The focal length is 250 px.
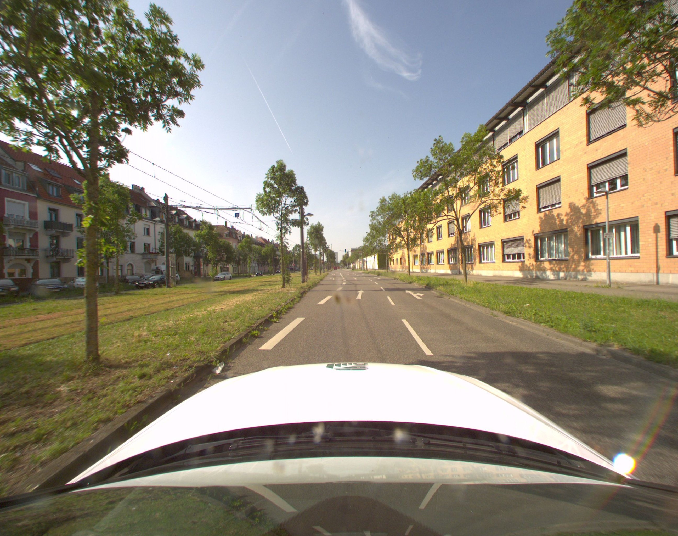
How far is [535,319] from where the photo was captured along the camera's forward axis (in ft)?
21.1

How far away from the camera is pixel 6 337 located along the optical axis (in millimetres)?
6304

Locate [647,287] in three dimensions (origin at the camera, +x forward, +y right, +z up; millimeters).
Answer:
(11337, 13567, -909)

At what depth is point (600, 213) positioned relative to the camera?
47.0 feet

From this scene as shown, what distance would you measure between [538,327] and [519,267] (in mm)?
17749

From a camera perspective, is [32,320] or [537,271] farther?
[537,271]

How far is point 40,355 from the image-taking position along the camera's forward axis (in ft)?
14.9

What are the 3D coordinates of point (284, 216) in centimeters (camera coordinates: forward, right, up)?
(1779, -412, 343)

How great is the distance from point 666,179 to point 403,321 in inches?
574

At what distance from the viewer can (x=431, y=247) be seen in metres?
39.7

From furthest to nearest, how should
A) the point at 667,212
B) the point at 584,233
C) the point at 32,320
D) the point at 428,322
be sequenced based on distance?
the point at 584,233, the point at 667,212, the point at 32,320, the point at 428,322

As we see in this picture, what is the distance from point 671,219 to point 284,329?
17.5 meters

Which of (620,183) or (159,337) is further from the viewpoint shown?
(620,183)

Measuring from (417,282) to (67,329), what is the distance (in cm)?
1991

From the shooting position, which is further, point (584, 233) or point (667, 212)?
point (584, 233)

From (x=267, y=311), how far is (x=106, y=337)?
12.2 feet

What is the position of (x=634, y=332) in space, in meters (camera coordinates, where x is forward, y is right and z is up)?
(4.96, 5.69, -1.27)

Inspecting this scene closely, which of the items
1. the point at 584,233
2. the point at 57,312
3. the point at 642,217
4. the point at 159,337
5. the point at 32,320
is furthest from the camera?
the point at 584,233

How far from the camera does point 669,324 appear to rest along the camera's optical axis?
5188 millimetres

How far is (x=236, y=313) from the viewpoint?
25.3 feet

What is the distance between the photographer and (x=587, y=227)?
49.6ft

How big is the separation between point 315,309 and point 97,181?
6.86m

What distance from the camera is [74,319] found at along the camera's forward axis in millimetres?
8596
